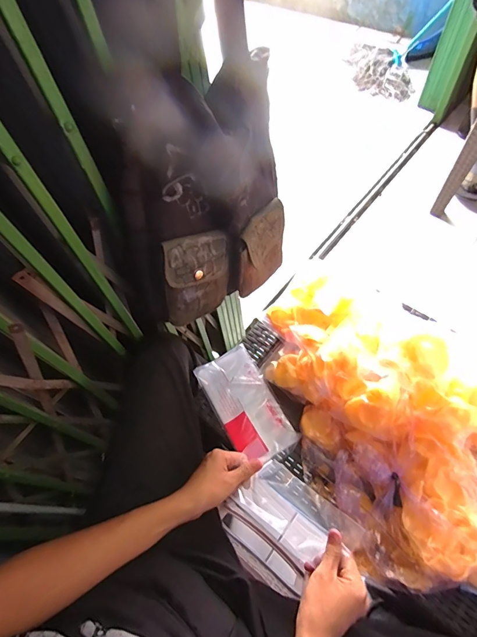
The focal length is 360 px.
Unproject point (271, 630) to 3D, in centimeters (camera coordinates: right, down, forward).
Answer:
(4.1, 38.4, 45.0)

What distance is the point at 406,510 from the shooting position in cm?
51.4

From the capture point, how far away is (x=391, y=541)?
527 millimetres

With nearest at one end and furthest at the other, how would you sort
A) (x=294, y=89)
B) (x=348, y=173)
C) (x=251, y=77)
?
(x=251, y=77)
(x=348, y=173)
(x=294, y=89)

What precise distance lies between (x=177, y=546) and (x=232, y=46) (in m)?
0.62

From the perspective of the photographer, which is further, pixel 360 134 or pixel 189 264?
pixel 360 134

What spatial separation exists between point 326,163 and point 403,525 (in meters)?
1.43

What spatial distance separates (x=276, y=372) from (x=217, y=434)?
155 millimetres

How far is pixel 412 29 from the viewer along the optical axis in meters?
1.98

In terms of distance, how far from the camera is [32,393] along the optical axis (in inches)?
21.53

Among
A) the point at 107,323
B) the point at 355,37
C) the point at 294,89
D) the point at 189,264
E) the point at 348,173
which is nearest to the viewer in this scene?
the point at 189,264

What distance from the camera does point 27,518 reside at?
0.68 metres

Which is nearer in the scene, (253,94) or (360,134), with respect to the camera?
(253,94)

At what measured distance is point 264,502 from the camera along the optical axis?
0.50 meters

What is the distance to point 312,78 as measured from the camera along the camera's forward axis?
1850 mm

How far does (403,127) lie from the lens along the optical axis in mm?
1677

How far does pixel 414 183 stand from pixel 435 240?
29.4cm

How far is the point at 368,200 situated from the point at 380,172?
184 mm

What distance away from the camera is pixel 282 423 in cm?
64.2

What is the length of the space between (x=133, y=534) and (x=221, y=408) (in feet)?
0.87

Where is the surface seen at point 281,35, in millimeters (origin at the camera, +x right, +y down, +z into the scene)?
(231, -1527, 1971)

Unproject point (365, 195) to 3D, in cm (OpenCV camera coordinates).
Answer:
(51.9, -50.4, 149.4)

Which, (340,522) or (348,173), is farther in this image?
(348,173)
